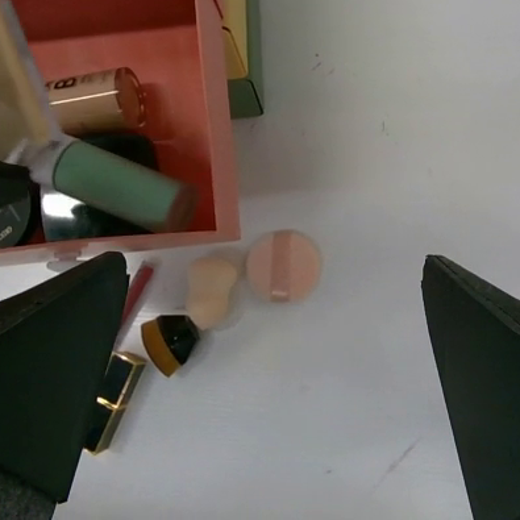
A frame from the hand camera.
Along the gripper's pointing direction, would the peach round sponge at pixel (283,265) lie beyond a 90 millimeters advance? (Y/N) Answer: Y
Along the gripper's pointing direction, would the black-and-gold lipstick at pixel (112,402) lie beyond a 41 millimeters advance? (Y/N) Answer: Y
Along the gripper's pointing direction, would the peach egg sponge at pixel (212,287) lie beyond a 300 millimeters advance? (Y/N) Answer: N
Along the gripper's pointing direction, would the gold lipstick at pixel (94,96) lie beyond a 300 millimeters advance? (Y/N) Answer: N
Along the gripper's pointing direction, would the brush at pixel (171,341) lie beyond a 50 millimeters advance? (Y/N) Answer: Y
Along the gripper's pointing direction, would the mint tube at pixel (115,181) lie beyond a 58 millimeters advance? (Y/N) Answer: Y
